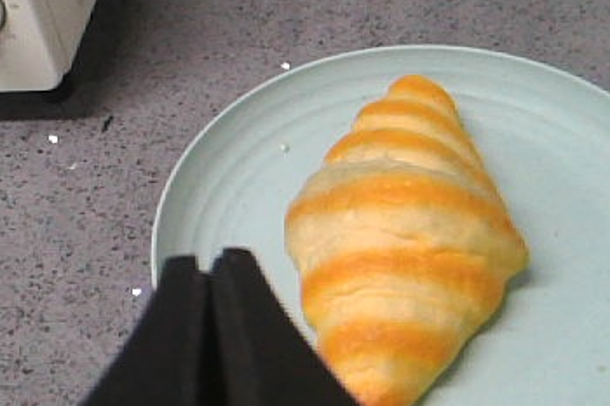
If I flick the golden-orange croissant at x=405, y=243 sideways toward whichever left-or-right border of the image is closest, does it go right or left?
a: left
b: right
b
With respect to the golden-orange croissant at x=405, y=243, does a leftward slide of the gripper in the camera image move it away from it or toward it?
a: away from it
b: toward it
a
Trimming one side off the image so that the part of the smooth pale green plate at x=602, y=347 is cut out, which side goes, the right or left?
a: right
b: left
a
